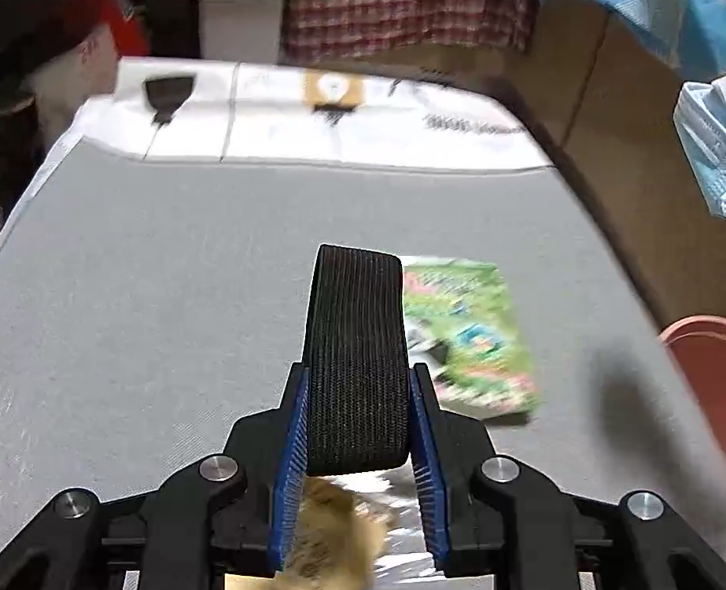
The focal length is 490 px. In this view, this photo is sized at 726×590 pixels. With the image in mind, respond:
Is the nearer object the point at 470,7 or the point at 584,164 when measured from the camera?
the point at 584,164

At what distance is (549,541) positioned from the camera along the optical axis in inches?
2.44

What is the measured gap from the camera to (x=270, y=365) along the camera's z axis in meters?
0.251

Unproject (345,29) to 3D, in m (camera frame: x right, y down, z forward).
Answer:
(-0.042, -0.636, 1.043)

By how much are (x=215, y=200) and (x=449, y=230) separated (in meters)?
0.173

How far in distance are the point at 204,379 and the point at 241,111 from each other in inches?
11.04

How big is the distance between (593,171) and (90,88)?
878mm

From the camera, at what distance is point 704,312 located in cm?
57.3

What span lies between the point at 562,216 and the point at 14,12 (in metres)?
0.481

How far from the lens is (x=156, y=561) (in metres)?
0.057

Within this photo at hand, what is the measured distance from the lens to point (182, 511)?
0.221 feet

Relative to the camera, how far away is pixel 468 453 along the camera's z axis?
0.289 ft

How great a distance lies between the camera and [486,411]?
23.7 centimetres

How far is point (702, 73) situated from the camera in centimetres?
46.8

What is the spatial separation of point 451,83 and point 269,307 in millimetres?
1161

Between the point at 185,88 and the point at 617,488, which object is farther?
the point at 185,88

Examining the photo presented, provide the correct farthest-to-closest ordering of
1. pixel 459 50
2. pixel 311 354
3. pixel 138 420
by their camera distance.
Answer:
pixel 459 50 → pixel 138 420 → pixel 311 354

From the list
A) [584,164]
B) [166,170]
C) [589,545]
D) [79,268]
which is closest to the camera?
[589,545]

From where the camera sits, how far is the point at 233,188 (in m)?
0.351

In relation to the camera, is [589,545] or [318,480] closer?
[589,545]

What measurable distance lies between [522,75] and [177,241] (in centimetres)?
110.3

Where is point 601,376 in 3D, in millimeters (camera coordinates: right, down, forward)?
(144, 52, 268)

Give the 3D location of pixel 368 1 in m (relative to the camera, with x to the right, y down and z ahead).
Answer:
(0.014, -0.694, 1.000)
